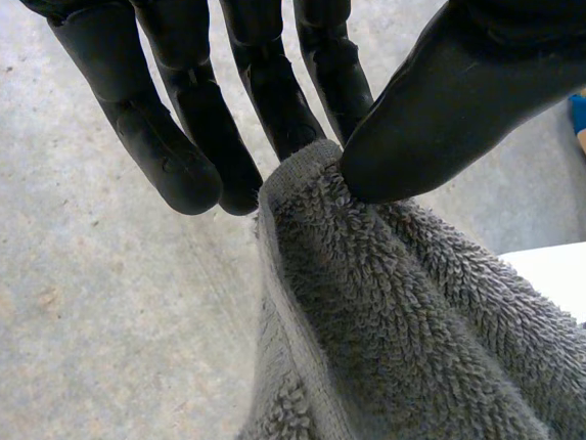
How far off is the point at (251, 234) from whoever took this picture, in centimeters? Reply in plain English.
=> The z-distance from the camera to the point at (251, 234) is 79.9 cm.
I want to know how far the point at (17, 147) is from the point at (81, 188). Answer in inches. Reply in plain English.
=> Measured in 3D, the distance from the point at (17, 147) to the point at (81, 188) is 4.6 in.
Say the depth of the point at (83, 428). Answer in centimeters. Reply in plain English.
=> From the lens, the point at (83, 428) is about 63.5 cm away.
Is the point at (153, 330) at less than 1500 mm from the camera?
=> Yes
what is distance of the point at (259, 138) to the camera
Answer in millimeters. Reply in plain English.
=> The point at (259, 138) sits 844 mm from the camera.
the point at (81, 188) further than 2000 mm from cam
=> No
